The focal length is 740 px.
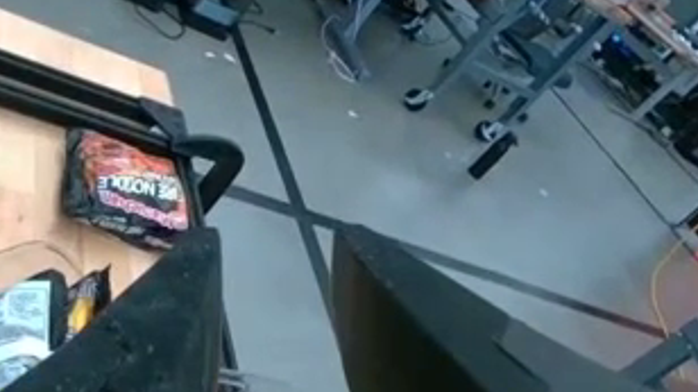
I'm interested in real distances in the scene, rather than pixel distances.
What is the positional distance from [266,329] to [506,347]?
2.054m

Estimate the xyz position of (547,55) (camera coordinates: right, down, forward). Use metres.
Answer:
(1.201, -0.887, 4.823)

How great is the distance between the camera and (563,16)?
15.337 ft

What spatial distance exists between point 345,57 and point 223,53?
0.962 meters

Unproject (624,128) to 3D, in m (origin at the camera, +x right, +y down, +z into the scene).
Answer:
(2.202, -0.581, 6.526)

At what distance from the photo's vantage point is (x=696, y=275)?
4.955m

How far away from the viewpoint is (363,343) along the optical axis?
9.4cm

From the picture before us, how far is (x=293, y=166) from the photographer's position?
282.6 cm

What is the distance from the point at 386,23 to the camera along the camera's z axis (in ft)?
15.871

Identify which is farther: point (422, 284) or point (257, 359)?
point (257, 359)

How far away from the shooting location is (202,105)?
2704 millimetres

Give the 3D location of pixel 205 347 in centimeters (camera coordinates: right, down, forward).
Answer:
(-1.5, 1.6, 7.8)

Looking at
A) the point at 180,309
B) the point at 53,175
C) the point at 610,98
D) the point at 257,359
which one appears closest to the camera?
the point at 180,309

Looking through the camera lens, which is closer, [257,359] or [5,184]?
[5,184]

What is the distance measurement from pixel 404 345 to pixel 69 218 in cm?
63.5

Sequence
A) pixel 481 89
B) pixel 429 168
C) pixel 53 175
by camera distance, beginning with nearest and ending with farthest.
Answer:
pixel 53 175 < pixel 429 168 < pixel 481 89

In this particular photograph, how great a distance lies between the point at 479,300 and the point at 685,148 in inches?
271.47

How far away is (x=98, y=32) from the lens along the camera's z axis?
2.584 metres

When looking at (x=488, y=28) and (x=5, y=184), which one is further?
(x=488, y=28)

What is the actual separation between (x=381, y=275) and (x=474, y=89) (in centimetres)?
489.9

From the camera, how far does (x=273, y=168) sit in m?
2.715

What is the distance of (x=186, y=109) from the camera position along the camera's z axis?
2620 millimetres

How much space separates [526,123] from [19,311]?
487.3 cm
